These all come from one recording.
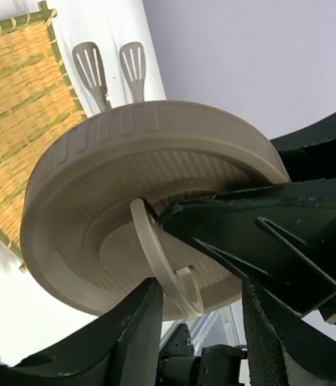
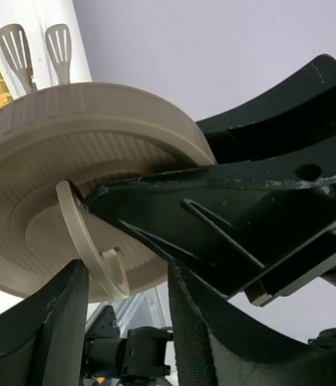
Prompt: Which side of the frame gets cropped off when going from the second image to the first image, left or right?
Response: right

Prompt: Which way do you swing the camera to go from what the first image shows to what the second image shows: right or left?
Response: right

